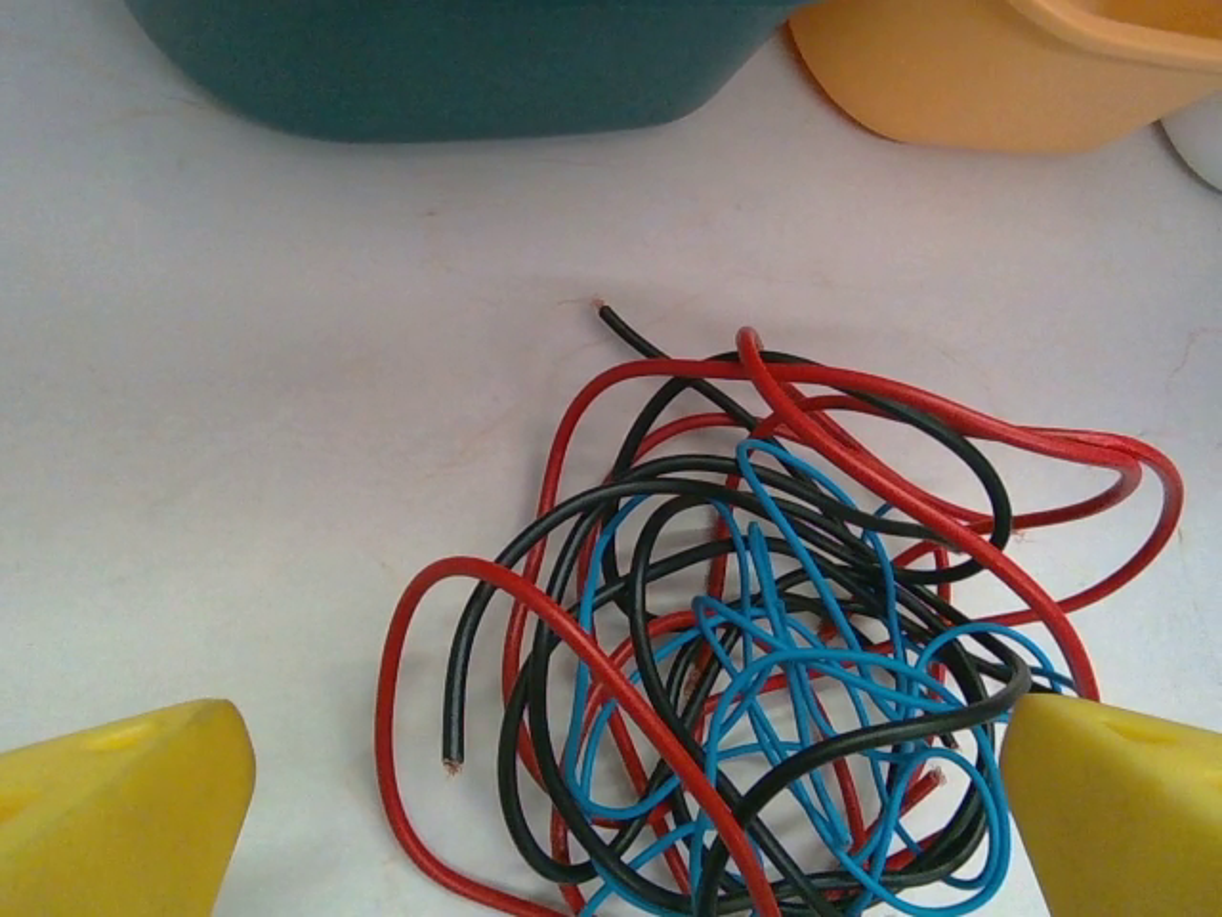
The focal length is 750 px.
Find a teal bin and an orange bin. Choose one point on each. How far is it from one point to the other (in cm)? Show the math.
Teal bin: pixel (319, 67), depth ≈ 12.9 cm
Orange bin: pixel (982, 75), depth ≈ 18.6 cm
Offset across the image ≈ 14.6 cm
Depth offset = 18.6 - 12.9 = 5.7 cm
Total distance = √(offset across the image² + depth offset²) = √(14.6² + 5.7²) = 15.7 cm
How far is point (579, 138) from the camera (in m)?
0.187
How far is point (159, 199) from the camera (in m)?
0.148
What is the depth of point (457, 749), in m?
0.133
